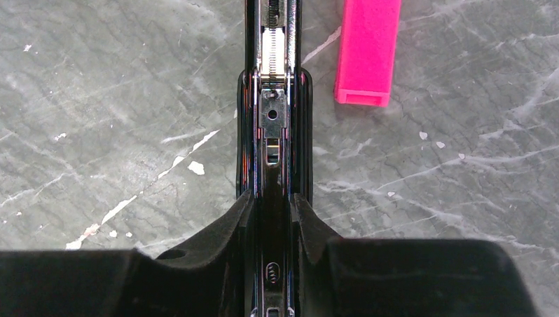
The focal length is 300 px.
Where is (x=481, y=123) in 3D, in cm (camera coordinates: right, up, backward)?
(10.7, 1.9, -15.8)

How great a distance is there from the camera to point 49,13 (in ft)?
0.51

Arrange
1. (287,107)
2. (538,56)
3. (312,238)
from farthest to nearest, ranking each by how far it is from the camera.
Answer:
(538,56) → (287,107) → (312,238)

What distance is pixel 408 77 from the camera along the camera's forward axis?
15.6cm

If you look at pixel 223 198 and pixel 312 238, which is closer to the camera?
pixel 312 238

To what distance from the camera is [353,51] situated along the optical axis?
0.14 meters

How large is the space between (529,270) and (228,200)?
6.85 inches

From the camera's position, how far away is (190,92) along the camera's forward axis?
159mm

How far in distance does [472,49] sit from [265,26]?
10.8 centimetres

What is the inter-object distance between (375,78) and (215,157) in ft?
0.29

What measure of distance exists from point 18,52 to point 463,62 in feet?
0.75

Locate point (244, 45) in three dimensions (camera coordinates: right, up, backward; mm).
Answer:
(-16, 52, -141)

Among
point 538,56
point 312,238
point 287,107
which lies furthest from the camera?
point 538,56

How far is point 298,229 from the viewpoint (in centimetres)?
9.4

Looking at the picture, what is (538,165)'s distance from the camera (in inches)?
6.27

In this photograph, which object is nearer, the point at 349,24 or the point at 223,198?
the point at 349,24

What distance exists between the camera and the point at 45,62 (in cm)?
15.9

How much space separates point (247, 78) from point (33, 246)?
0.501ft

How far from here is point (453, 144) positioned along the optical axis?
15.9cm

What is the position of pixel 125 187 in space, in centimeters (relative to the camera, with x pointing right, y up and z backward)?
(-8.3, -1.6, -16.5)

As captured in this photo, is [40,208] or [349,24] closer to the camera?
[349,24]

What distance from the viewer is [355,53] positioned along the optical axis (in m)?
0.14
